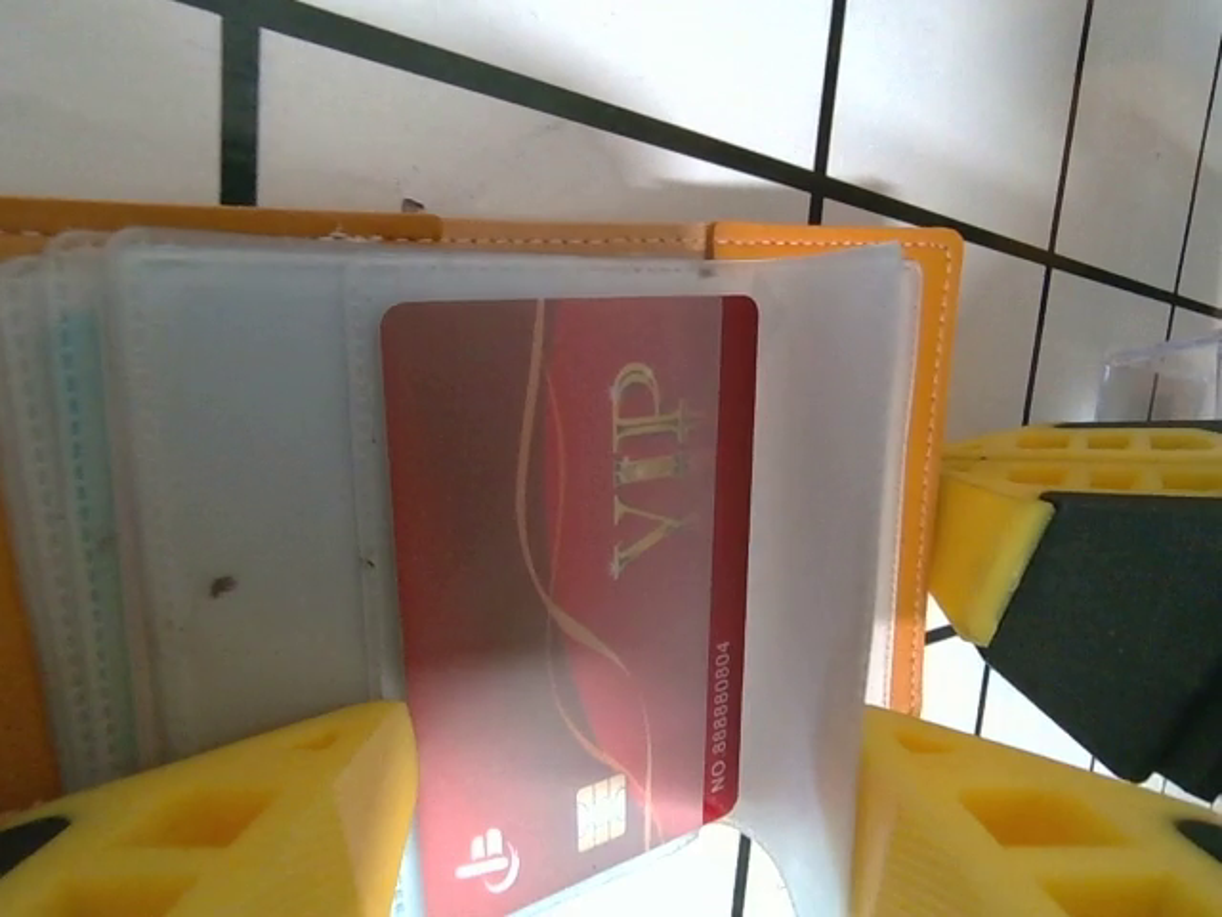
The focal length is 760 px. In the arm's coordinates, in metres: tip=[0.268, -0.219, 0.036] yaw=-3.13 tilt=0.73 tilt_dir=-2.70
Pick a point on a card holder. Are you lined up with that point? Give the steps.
Card holder: pixel (928, 421)
Going straight down, the gripper lands at: (574, 709)
Offset right in the picture ≈ 0.081 m
Offset up in the picture ≈ 0.033 m
Picture right, in the arm's axes = (cos(yaw), sin(yaw)) = (cos(-3.13), sin(-3.13)) = (-1.000, -0.012)
Picture up, in the arm's axes = (-sin(yaw), cos(yaw)) = (0.012, -1.000)
Move = offset right × picture right + offset up × picture up = 0.081 × (-1.000, -0.012) + 0.033 × (0.012, -1.000) = (-0.081, -0.034) m
Goal = tip + move = (0.268, -0.219) + (-0.081, -0.034) = (0.187, -0.253) m
Distance to move = √((-0.081)² + (-0.034)²) = 0.088 m
Lined up (within 0.02 m)? 0.088 ≥ 0.02, so no
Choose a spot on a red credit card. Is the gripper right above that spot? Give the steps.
Red credit card: pixel (564, 574)
Going straight down, the gripper lands at: (574, 709)
Offset right in the picture ≈ -0.002 m
Offset up in the picture ≈ 0.020 m
Picture right, in the arm's axes = (cos(yaw), sin(yaw)) = (cos(-3.13), sin(-3.13)) = (-1.000, -0.012)
Picture up, in the arm's axes = (-sin(yaw), cos(yaw)) = (0.012, -1.000)
Move = offset right × picture right + offset up × picture up = -0.002 × (-1.000, -0.012) + 0.020 × (0.012, -1.000) = (0.002, -0.020) m
Goal = tip + move = (0.268, -0.219) + (0.002, -0.020) = (0.270, -0.239) m
Distance to move = √(0.002² + (-0.020)²) = 0.02010 m
Lined up (within 0.02 m)? 0.02010 ≥ 0.02, so no
